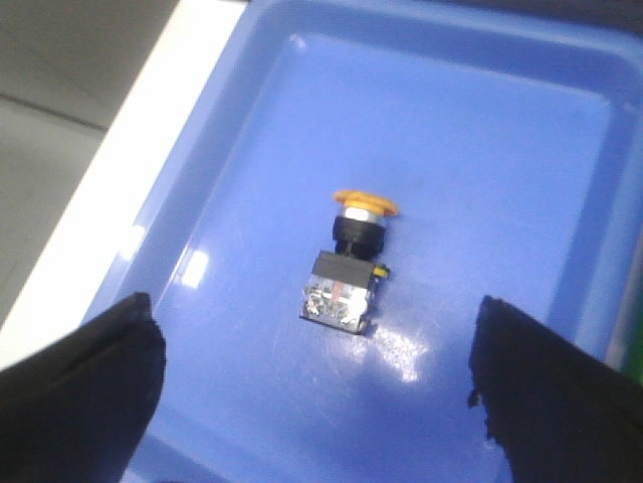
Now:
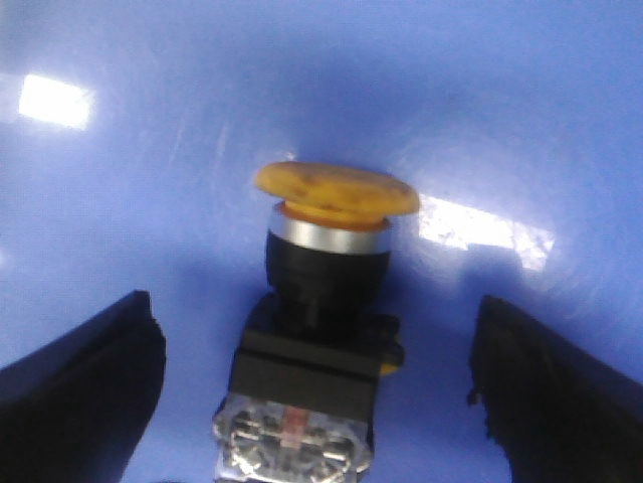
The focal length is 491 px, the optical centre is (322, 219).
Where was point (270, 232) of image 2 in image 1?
[336, 216]
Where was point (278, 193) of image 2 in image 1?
[340, 201]
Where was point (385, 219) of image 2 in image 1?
[385, 215]
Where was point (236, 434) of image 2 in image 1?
[312, 294]
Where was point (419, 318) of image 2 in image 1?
[400, 276]
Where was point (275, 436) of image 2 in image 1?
[327, 297]
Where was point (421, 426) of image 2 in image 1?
[399, 330]
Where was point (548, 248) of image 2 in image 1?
[460, 246]
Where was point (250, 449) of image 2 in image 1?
[316, 303]
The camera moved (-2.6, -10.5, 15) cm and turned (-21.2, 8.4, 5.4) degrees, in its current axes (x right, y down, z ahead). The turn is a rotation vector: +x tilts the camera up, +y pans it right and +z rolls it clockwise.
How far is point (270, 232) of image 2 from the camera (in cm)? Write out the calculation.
In image 1: (336, 216)
Lens distortion: small
Corrected for the turn = (336, 216) rotated by (21.2, -8.4, -5.4) degrees = (252, 26)
Disparity in y = 26 − 232 = -206 px
Pixels from centre = 26 − 219 = -193 px
Depth = (focal length × move down − pixels from centre × move ahead) / disparity = (491 × (-10.5) − (-193) × 15) / (-206) = (-5155.5 − (-2895)) / (-206) = -2260.5 / (-206) = 11.0 cm
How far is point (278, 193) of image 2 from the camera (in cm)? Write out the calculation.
In image 1: (340, 201)
Lens distortion: small
Corrected for the turn = (340, 201) rotated by (21.2, -8.4, -5.4) degrees = (254, 9)
Disparity in y = 9 − 193 = -184 px
Pixels from centre = 9 − 219 = -210 px
Depth = (focal length × move down − pixels from centre × move ahead) / disparity = (491 × (-10.5) − (-210) × 15) / (-184) = (-5155.5 − (-3150)) / (-184) = -2005.5 / (-184) = 10.9 cm
